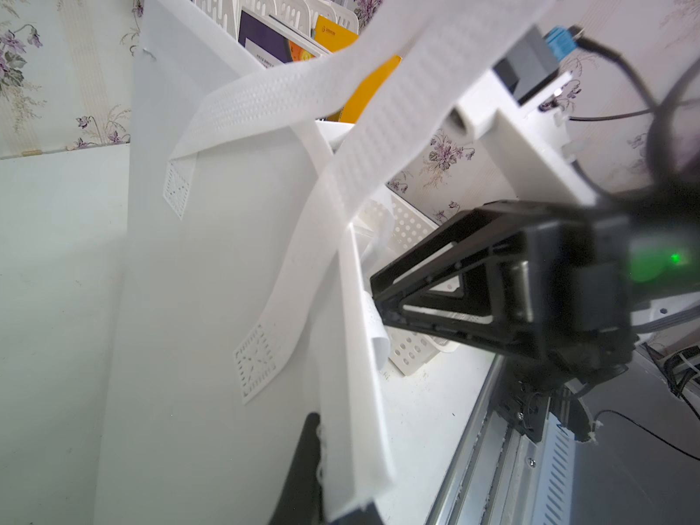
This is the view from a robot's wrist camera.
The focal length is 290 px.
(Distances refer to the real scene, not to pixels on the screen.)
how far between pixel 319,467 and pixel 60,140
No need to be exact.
67cm
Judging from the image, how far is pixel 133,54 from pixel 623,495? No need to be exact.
97cm
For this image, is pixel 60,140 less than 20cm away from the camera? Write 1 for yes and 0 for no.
0
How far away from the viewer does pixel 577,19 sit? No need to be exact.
57cm
